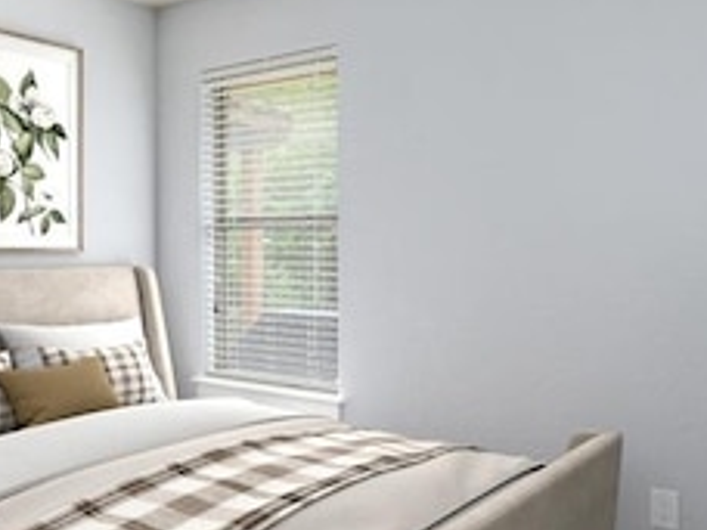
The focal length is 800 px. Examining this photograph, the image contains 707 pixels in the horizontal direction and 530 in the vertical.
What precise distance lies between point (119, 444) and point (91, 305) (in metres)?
1.40

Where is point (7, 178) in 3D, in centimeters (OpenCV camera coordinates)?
(-159, -40, 343)

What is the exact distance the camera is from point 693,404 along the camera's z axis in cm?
295

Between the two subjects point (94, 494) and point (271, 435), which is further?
point (271, 435)

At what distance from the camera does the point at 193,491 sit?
211 centimetres

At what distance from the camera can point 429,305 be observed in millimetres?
3457

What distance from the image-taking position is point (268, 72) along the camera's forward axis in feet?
12.9

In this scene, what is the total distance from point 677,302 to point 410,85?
135cm

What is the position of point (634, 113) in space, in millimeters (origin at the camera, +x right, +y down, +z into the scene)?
(962, -541, 3030)

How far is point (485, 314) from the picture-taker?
3330 mm

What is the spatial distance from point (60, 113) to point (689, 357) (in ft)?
9.39

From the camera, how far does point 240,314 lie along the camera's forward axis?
4130 millimetres

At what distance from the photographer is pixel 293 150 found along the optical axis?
391 centimetres

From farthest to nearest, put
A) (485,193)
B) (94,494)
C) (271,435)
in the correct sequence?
1. (485,193)
2. (271,435)
3. (94,494)

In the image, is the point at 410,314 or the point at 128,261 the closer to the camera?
the point at 410,314

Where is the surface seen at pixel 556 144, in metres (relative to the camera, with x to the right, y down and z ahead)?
(0.73, -0.46, 3.17)

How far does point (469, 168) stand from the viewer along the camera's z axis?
11.0ft

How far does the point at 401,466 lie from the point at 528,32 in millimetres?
1769

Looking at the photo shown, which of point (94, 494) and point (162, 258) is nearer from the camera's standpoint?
point (94, 494)

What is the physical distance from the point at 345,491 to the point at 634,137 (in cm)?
169

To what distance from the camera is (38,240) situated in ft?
11.8

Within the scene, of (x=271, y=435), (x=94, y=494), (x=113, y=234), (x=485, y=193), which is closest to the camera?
(x=94, y=494)

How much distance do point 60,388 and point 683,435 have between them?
2.21m
